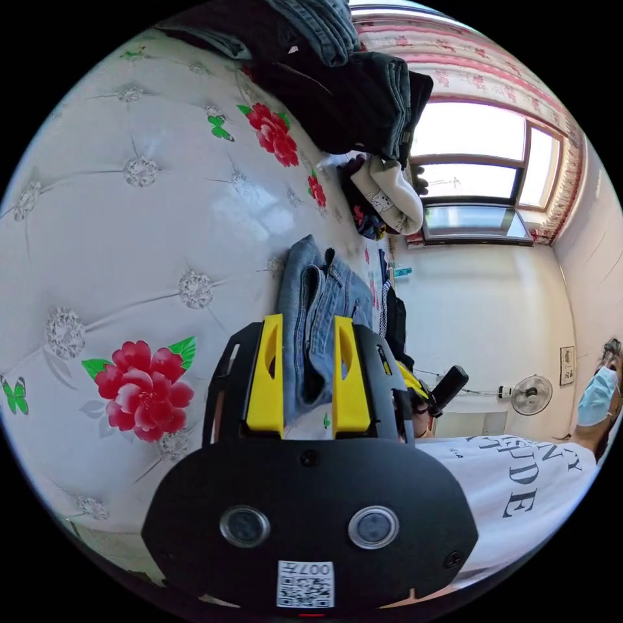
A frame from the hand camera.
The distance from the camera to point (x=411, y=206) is 19 inches.
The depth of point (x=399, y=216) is 21 inches.
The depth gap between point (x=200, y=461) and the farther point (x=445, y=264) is 69 inches.
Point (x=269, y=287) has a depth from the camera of 9 inches.
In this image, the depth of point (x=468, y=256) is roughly 65 inches.
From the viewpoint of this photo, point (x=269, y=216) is 9 inches away.
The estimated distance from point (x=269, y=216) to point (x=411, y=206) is 20 inches.
